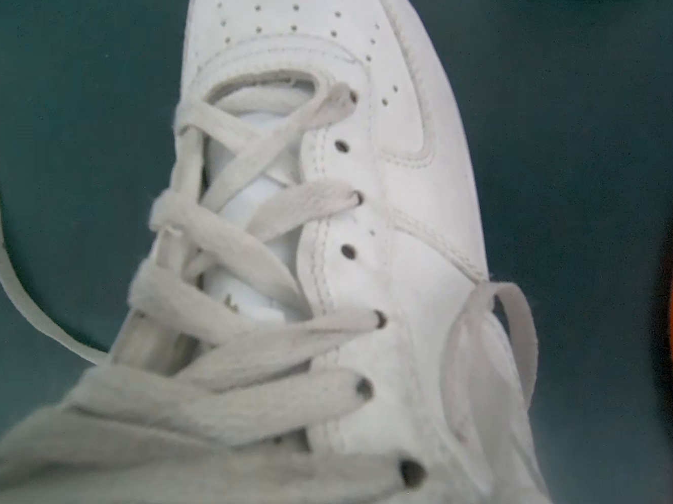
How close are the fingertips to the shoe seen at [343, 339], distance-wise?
Approximately 4.9 cm.
